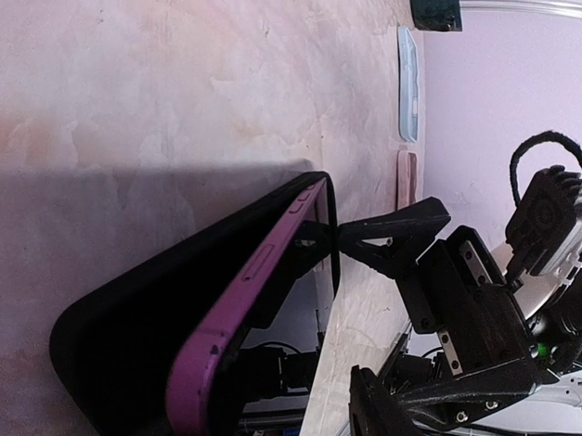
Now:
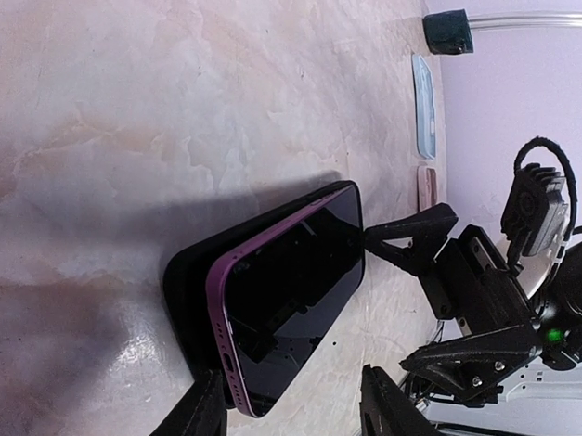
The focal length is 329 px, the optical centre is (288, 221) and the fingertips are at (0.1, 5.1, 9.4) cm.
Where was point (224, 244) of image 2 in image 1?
[146, 287]
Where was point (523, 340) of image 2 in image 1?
[524, 378]
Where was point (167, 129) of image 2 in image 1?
[38, 110]
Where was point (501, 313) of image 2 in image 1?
[497, 339]
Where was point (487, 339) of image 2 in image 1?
[482, 378]
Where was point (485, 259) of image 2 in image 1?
[479, 269]
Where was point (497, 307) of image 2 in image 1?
[493, 332]
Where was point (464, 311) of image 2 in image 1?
[449, 326]
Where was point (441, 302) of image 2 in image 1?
[422, 314]
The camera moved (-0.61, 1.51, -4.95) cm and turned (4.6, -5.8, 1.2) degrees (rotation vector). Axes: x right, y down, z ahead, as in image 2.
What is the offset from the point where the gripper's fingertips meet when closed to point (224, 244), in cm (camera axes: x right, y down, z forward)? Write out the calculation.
In image 1: (146, 287)
Lens distortion: significant, but it mostly cancels in the depth
With the camera's turn undone = (146, 287) rotated by (-4.6, 5.8, -1.2) degrees = (183, 315)
Shift in y = 315 - 244 = 71 px
Pixels from centre = 315 - 221 = 94 px
Depth = (focal length × move down - pixels from centre × move ahead) / shift = (329 × 1.51 - 94 × (-4.95)) / 71 = (496.79 - (-465.3)) / 71 = 962.09 / 71 = 13.6 cm
Right of the camera = (x - centre x) × depth / focal length = (224 - 288) × 13.6 / 329 = -2.6 cm
Down from the camera = (y - centre y) × depth / focal length = (244 - 221) × 13.6 / 329 = 1.0 cm
From the fingertips = (right, down, depth) - fingertips = (-2.6, 1.0, 13.6) - (0.1, 5.1, 9.4) = (-2.7, -4.1, 4.2) cm
Would the fingertips close on that exact spot? no
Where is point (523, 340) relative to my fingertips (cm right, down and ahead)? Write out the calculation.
In image 1: (524, 378)
Lens distortion: too large to triangulate
Depth ≈ 15.0 cm
Right of the camera ≈ 13.9 cm
Down from the camera ≈ 7.1 cm
From the fingertips = (right, down, depth) - fingertips = (13.9, 7.1, 15.0) - (0.1, 5.1, 9.4) = (13.8, 2.0, 5.6) cm
Would the fingertips close on that exact spot? no
